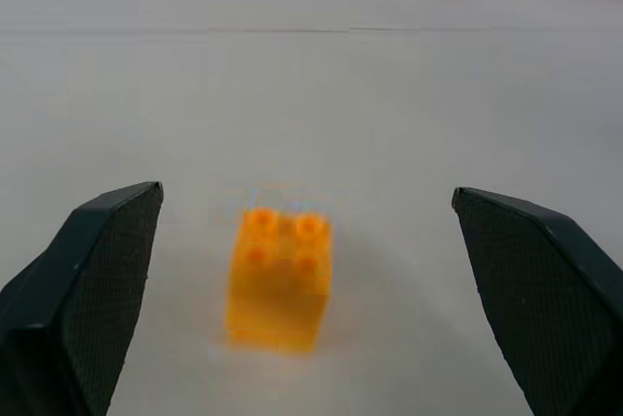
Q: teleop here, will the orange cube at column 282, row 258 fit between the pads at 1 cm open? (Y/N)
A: N.
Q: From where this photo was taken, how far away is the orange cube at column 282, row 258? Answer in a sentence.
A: The distance between the lens and the orange cube at column 282, row 258 is 5.5 in.
